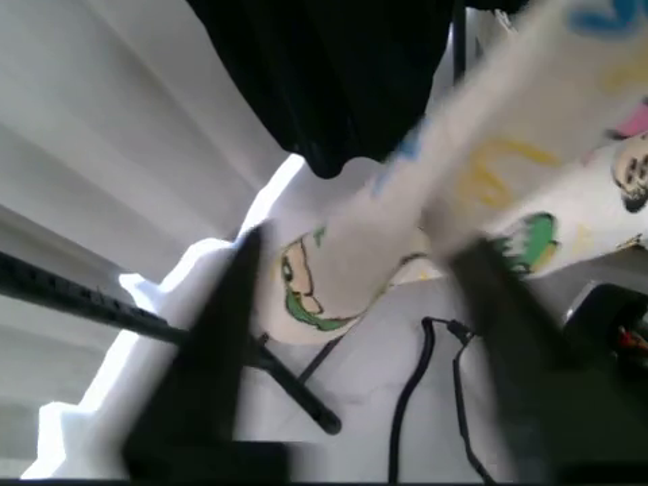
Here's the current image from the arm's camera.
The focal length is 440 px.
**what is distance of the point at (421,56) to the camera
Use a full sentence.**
The point at (421,56) is at a depth of 55.5 centimetres.

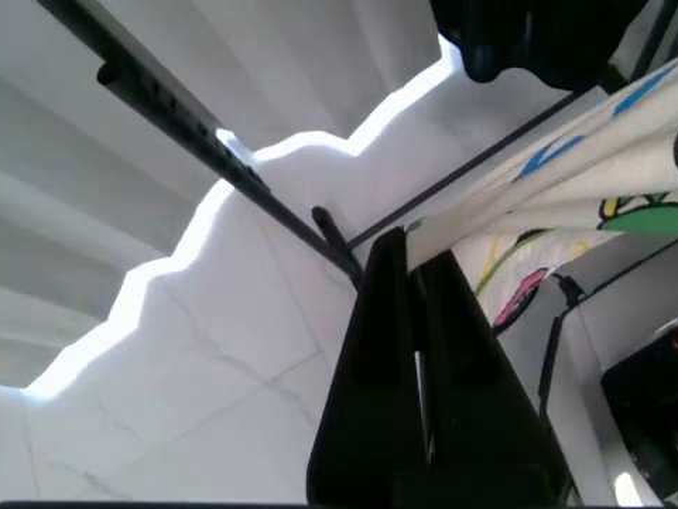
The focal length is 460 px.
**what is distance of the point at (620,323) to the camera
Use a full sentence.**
The point at (620,323) is at a depth of 65.4 centimetres.

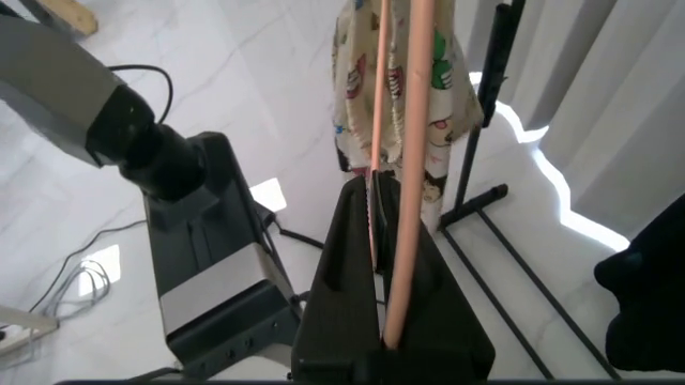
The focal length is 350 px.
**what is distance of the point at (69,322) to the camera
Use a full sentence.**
The point at (69,322) is at a depth of 118.4 centimetres.

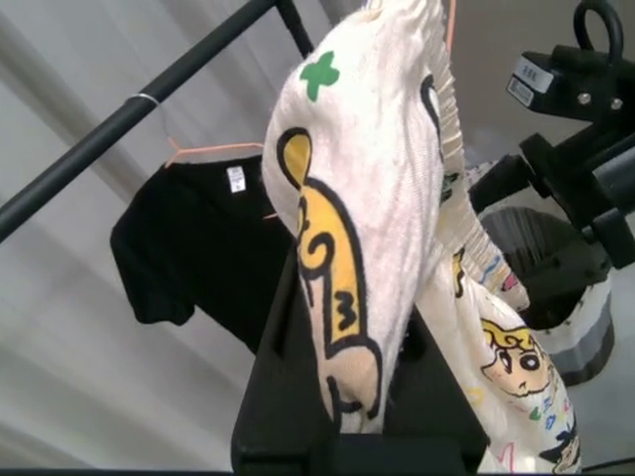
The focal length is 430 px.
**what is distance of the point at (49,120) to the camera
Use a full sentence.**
The point at (49,120) is at a depth of 68.5 centimetres.

